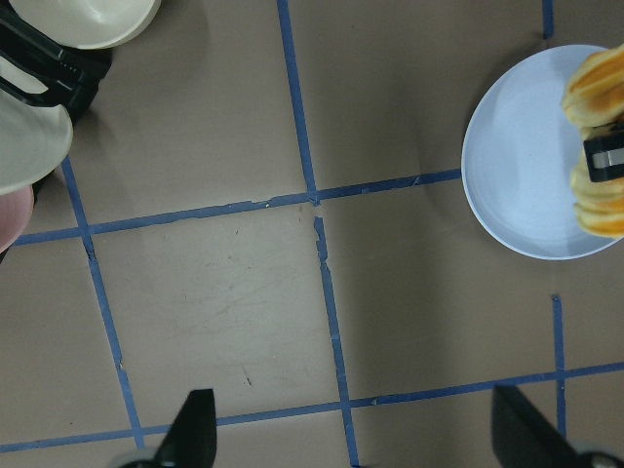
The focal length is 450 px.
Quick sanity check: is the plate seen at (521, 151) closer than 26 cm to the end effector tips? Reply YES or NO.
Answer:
NO
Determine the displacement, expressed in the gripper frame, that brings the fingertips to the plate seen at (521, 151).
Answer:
19.0 cm to the right, 10.8 cm up, 30.3 cm forward
